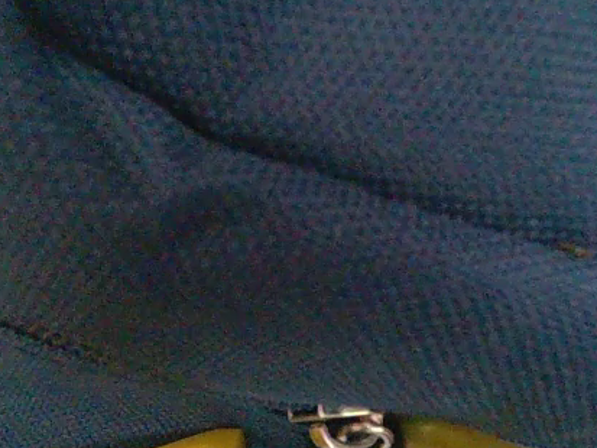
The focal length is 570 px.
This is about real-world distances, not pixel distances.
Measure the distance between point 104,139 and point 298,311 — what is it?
27 mm

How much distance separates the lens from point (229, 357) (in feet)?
0.221

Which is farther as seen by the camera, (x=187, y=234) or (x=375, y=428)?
(x=375, y=428)

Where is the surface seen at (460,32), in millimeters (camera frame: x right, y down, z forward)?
(16, -19, 56)

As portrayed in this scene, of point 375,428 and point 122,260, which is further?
point 375,428

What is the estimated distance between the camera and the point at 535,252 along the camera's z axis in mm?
61

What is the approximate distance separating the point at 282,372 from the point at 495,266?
27 mm

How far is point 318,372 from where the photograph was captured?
68 mm

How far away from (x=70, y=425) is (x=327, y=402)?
39 millimetres

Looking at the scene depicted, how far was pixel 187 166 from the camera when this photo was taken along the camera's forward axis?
0.058 m

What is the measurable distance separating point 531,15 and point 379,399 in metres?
0.047

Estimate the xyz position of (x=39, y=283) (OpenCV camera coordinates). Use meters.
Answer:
(-0.028, 0.007, 0.062)

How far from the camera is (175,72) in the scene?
5.6 centimetres

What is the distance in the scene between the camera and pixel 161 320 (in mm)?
65

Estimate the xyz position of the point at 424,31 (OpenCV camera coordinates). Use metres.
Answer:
(0.012, -0.019, 0.055)

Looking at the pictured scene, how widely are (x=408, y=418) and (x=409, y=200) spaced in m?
0.041

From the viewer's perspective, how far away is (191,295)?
0.064 m

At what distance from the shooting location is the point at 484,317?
0.200 ft

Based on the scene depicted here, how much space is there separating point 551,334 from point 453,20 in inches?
1.35

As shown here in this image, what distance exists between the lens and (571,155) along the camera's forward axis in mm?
59
